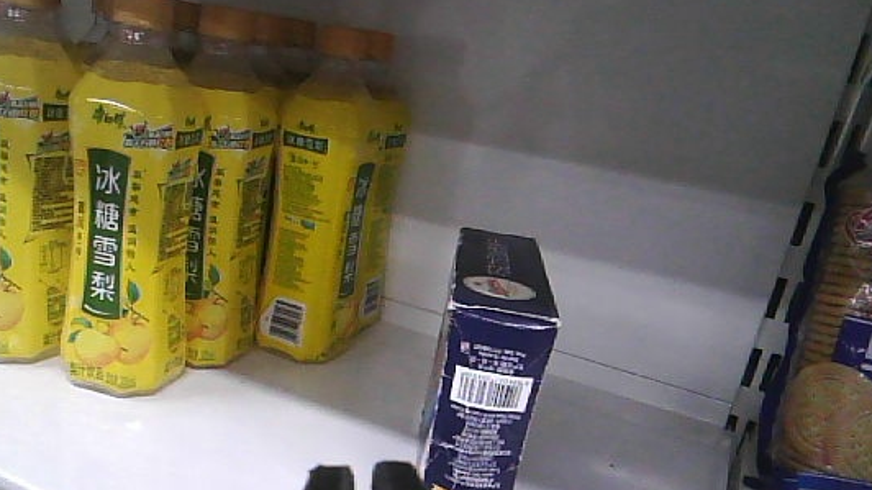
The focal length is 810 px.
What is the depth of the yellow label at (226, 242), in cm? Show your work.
Actual span ~ 16.8 cm
Edges: (214, 366), (241, 92)
Span in pixels = sqrt((241 - 214)**2 + (366 - 92)**2) = 275 px
Distance from the camera = focal length * actual span / span in pixels = 810 * 16.8 / 275 = 49.5 cm
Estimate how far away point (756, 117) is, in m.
0.494
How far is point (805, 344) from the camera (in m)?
0.450
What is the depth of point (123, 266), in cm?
43.2
